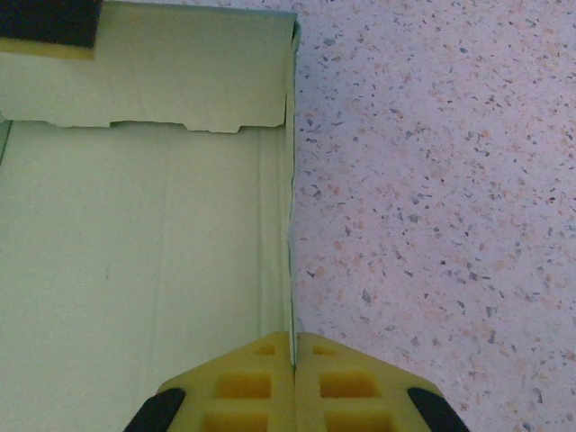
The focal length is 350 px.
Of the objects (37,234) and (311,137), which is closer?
(37,234)

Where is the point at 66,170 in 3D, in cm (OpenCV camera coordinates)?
(-7.7, -1.7, 12.1)

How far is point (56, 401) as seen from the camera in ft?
0.325

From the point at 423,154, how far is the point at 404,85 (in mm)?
34

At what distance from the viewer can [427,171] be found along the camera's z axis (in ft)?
0.451

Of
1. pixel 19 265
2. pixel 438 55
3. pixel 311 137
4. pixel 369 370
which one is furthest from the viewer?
pixel 438 55

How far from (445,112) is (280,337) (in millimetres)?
118

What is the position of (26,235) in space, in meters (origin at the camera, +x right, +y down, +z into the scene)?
(-0.085, 0.005, 0.113)

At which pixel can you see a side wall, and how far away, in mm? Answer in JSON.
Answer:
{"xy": [290, 226], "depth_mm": 122}

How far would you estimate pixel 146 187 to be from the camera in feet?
0.399

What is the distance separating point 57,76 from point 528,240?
171 millimetres

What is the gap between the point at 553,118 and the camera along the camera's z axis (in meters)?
0.153

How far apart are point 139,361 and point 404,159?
11.6cm

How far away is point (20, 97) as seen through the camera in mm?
112

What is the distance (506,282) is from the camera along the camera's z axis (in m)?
0.126

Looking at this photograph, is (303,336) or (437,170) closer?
(303,336)

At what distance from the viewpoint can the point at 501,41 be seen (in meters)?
0.165

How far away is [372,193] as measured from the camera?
13.2 centimetres
